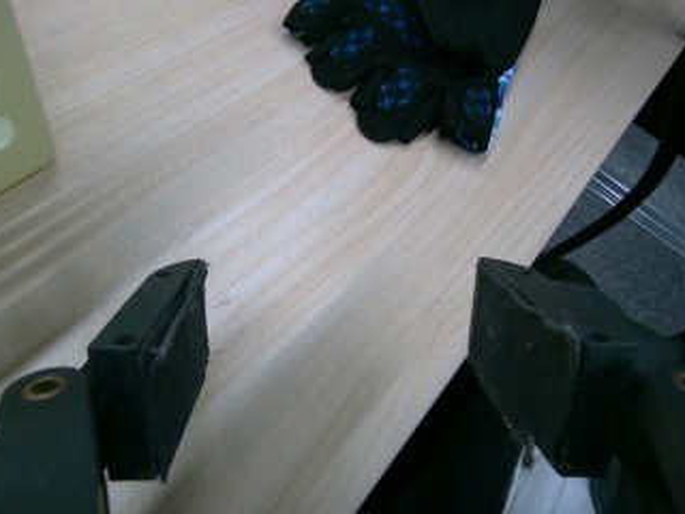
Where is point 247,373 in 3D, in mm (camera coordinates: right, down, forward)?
(-24, 30, 116)

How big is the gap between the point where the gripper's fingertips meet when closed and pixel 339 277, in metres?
0.02

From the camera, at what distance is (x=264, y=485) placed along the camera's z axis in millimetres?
106

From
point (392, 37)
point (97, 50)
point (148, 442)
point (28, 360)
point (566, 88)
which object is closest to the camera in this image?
point (148, 442)

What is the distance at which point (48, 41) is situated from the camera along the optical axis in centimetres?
14.7

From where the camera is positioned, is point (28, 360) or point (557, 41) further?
point (557, 41)

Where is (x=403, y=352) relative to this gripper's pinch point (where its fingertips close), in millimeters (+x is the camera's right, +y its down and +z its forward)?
(17, 19, 17)

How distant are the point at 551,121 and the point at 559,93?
0.069 feet

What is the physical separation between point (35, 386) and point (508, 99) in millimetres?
197

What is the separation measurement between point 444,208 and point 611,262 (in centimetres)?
103.6

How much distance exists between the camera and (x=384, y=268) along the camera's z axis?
0.468 feet

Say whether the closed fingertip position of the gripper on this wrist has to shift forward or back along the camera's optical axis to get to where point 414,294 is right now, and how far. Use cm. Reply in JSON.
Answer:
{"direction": "forward", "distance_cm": 2.8}

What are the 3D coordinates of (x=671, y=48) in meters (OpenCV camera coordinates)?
(0.173, -0.110, 0.259)

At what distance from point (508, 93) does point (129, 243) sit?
164 millimetres

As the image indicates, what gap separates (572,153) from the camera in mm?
194

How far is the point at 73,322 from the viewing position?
4.30 inches

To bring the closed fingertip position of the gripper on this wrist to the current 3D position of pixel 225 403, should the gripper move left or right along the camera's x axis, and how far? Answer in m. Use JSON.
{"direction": "left", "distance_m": 0.029}

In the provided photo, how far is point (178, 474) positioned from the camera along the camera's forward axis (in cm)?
10.1

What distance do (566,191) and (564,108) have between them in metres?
0.05

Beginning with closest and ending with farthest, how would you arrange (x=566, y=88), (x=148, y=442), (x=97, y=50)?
1. (x=148, y=442)
2. (x=97, y=50)
3. (x=566, y=88)

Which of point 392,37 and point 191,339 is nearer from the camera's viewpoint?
point 191,339

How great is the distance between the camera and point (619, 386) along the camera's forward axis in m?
0.07

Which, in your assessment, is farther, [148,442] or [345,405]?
[345,405]

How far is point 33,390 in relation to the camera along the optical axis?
6.0 centimetres

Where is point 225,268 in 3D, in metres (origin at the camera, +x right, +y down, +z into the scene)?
(-0.033, 0.003, 0.128)

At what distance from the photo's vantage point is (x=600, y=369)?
0.225ft
